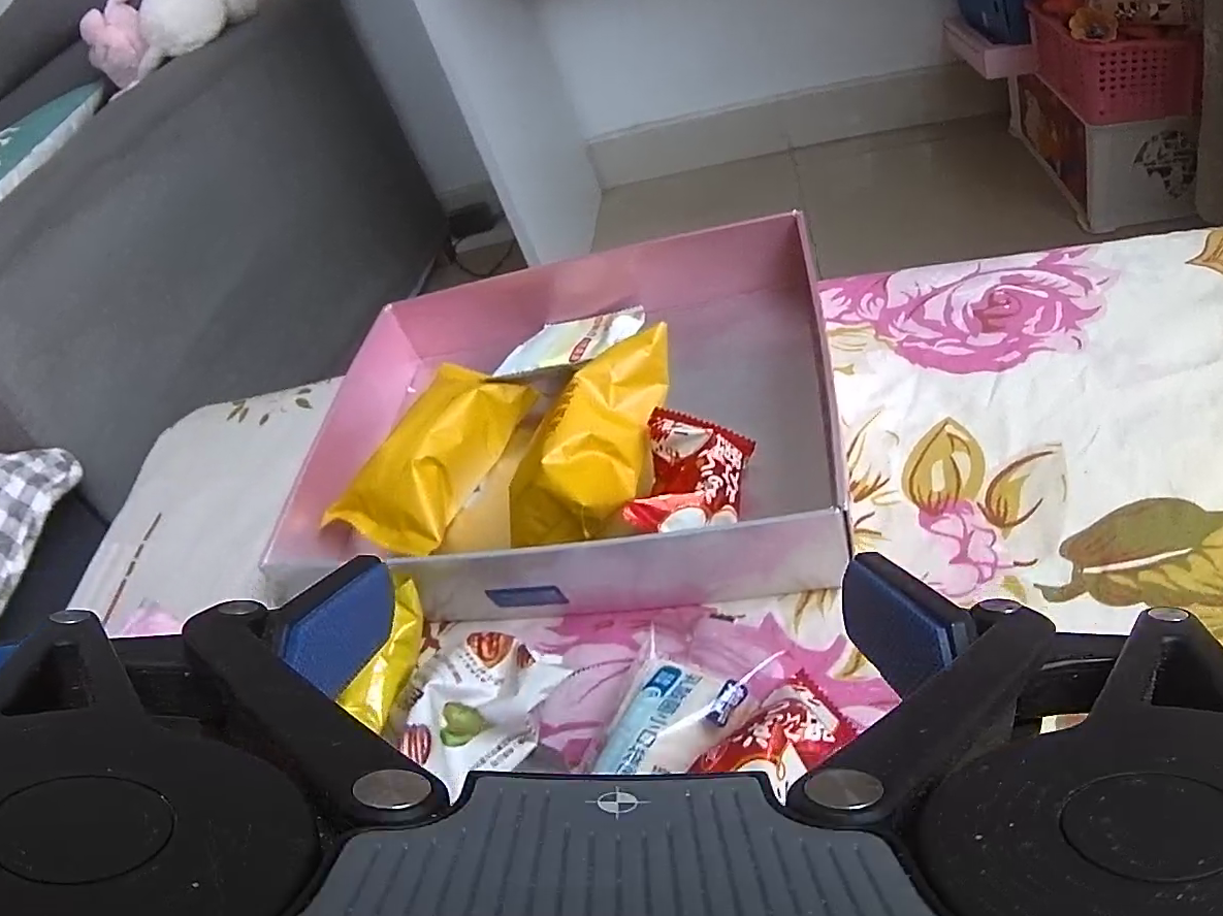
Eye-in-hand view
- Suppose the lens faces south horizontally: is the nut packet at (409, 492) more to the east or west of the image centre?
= east
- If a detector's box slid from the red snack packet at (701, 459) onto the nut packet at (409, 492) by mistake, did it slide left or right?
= left
